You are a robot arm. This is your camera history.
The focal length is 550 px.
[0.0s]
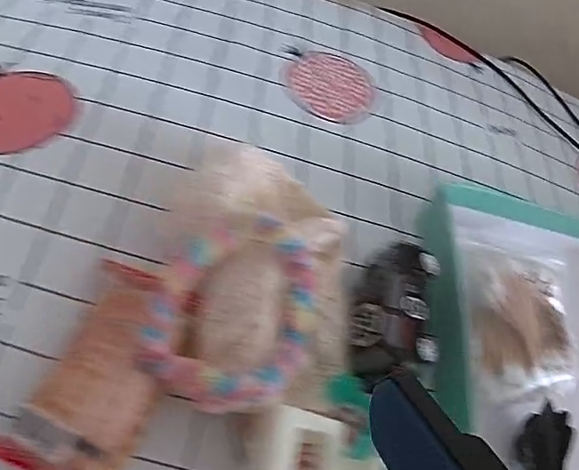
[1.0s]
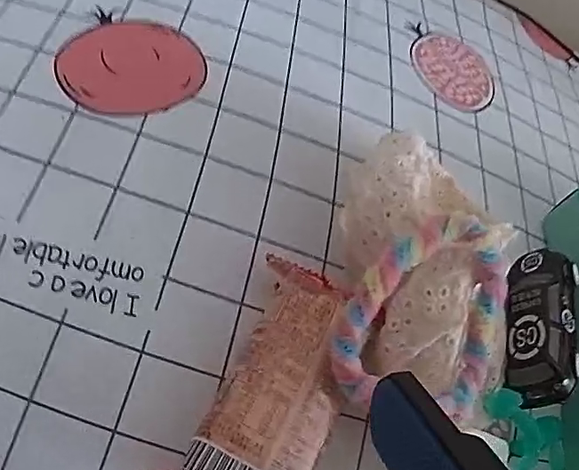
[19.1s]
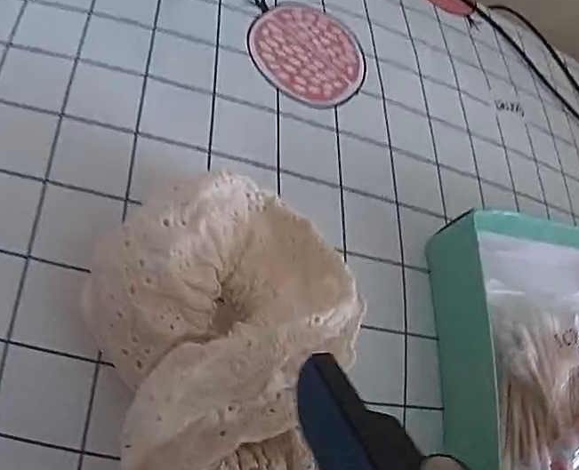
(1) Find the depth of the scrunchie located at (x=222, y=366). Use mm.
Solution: Approximately 133 mm.
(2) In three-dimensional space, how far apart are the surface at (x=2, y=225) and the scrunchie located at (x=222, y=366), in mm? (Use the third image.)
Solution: approx 90 mm
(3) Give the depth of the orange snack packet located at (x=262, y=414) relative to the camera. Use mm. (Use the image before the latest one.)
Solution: The orange snack packet located at (x=262, y=414) sits about 156 mm away.
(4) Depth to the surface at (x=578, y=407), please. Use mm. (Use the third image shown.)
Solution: 197 mm or so.
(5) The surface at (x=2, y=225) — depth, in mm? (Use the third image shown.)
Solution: The depth is 161 mm.
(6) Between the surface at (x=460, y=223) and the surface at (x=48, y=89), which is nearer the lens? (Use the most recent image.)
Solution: Going with the surface at (x=48, y=89).
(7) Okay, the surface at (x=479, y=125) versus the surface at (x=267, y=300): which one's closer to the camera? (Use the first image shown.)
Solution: The surface at (x=267, y=300).
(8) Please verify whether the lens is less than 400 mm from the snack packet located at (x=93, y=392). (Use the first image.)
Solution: yes
